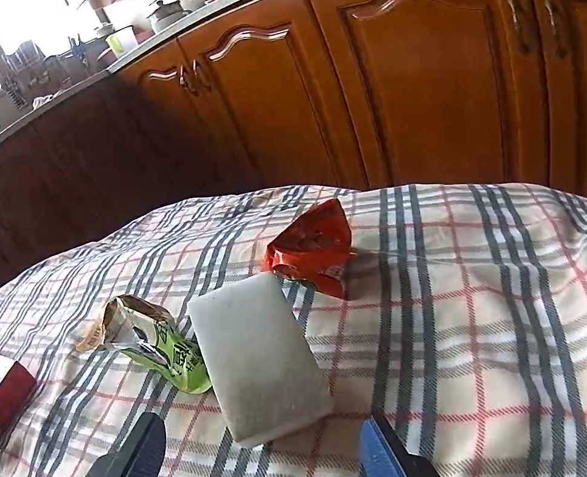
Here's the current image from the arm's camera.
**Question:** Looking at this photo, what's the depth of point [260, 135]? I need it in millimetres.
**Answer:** 1048 millimetres.

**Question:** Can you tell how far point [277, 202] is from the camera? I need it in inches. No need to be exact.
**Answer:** Around 20 inches.

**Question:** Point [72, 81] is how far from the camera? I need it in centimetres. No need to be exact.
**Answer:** Close to 138 centimetres.

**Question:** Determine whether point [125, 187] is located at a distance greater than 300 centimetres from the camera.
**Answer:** no

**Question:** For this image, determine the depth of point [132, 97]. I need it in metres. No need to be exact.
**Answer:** About 1.24 metres.

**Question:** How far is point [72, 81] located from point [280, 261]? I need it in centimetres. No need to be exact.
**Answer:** ~169 centimetres

